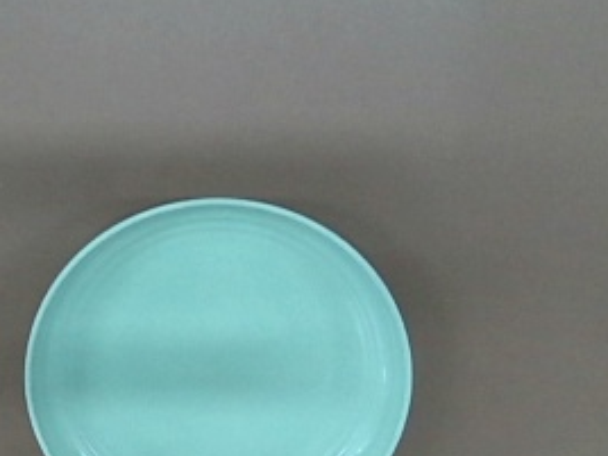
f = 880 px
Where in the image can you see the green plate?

<216, 375>

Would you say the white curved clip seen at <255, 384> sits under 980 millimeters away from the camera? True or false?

The camera can't see the white curved clip from here.

